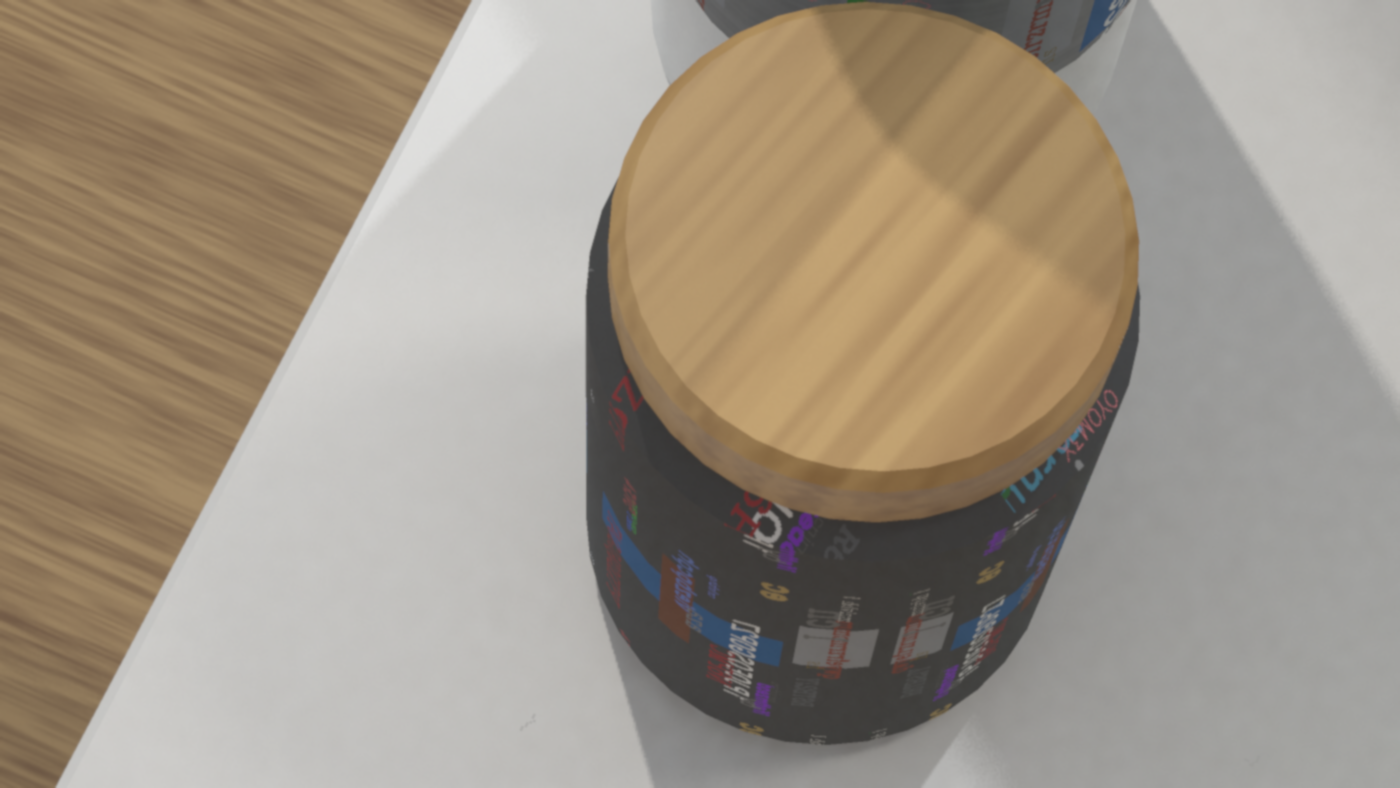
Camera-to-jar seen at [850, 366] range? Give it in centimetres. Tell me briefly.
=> About 41.4 cm.
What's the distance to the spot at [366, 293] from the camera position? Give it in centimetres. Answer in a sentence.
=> Its depth is about 53.9 cm.
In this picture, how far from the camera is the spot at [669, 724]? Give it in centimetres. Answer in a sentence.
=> That's 51.6 cm.
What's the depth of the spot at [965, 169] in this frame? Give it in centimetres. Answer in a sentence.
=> I'd say 42.4 cm.
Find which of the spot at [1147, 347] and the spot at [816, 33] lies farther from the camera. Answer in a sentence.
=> The spot at [1147, 347] sits farther back.
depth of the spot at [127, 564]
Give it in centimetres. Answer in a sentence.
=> I'd say 126.3 cm.
